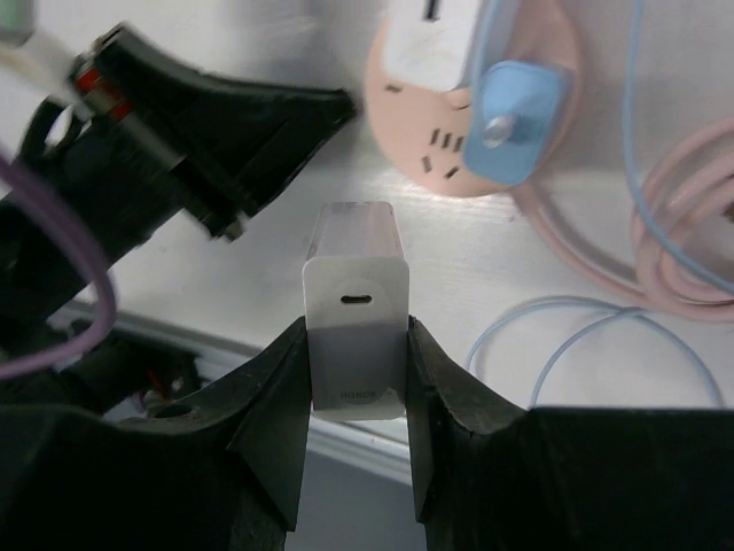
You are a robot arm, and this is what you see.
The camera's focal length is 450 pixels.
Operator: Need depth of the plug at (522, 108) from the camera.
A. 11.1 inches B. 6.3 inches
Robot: B
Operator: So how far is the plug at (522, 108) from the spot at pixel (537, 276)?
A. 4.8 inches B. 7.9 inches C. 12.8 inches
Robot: A
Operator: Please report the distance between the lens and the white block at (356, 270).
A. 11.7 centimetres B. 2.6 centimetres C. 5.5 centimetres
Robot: A
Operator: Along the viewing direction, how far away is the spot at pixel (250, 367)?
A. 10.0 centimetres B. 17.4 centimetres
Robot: A
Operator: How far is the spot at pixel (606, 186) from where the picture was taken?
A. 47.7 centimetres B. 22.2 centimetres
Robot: B
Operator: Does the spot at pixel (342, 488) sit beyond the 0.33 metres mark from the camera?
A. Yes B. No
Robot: A
